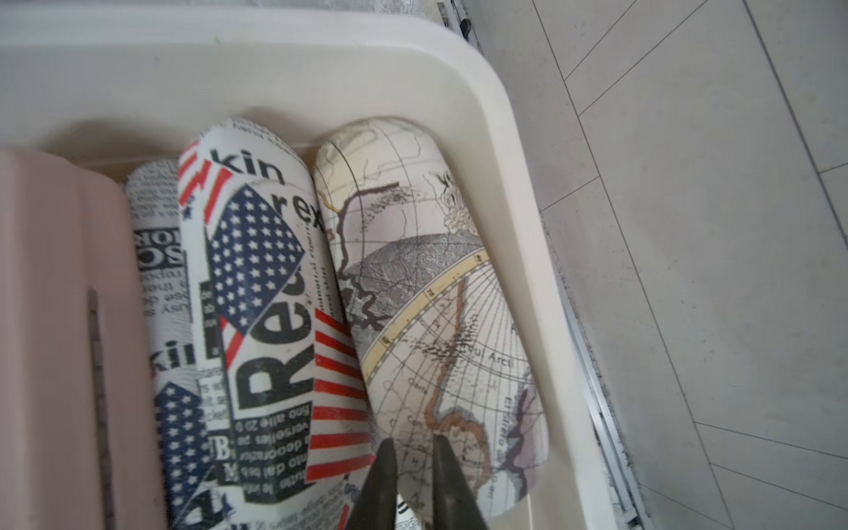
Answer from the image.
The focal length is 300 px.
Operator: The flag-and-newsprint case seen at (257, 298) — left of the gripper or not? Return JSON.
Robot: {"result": true}
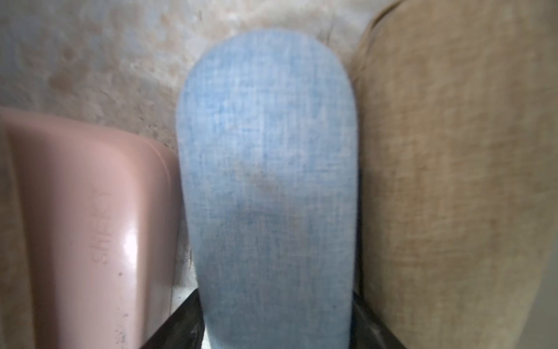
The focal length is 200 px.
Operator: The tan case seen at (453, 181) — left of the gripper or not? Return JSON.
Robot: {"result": false}
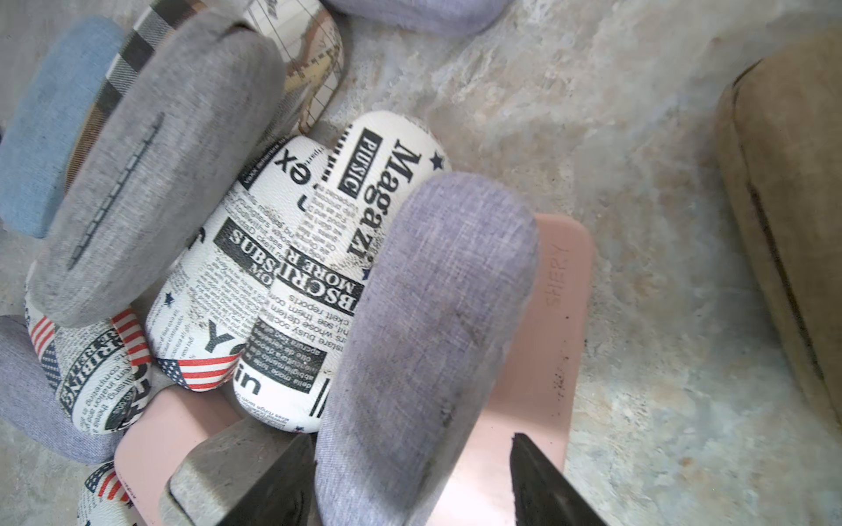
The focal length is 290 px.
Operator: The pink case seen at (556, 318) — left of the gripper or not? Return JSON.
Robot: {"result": false}
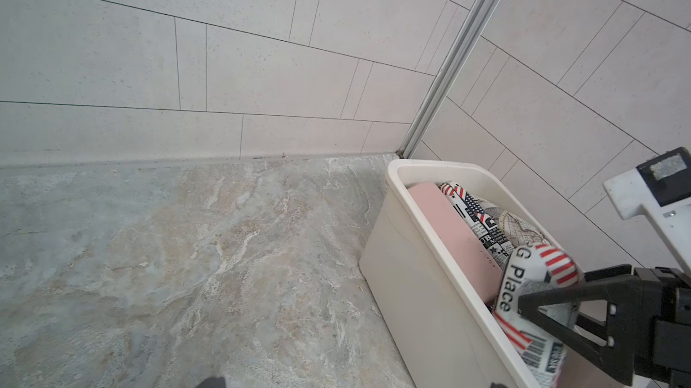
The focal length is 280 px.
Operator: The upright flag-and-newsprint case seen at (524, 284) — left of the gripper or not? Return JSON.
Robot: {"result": false}
